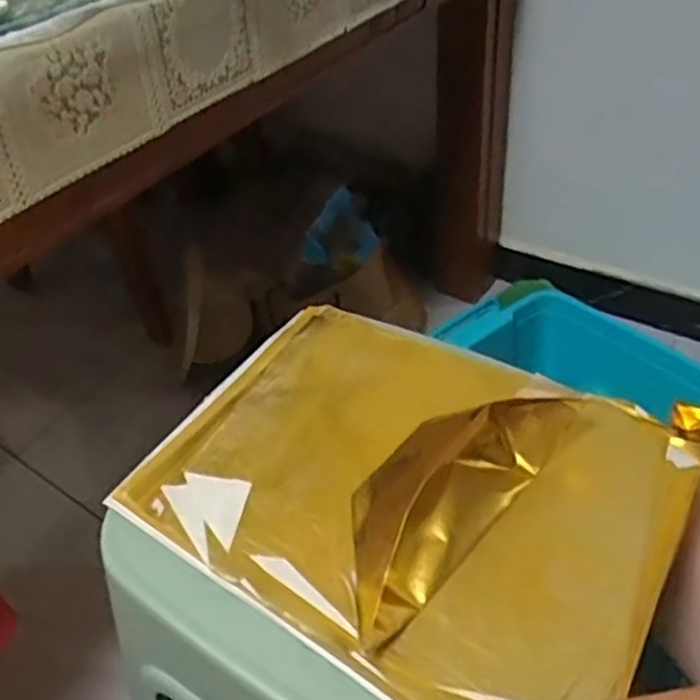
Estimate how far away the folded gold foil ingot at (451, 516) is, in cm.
43.9
